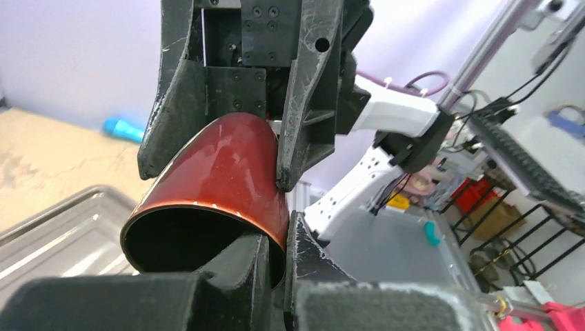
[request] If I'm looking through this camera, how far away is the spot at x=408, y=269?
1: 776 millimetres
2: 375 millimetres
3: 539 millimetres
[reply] 1
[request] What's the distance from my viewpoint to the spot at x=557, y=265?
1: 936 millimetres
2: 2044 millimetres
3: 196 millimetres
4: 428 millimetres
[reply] 2
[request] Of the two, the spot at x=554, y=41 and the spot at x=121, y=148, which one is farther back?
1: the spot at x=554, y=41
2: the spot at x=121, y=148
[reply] 2
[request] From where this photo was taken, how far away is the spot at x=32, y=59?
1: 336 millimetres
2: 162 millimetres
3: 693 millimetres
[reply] 3
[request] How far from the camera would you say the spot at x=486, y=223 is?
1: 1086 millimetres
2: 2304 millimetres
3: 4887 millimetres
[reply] 2
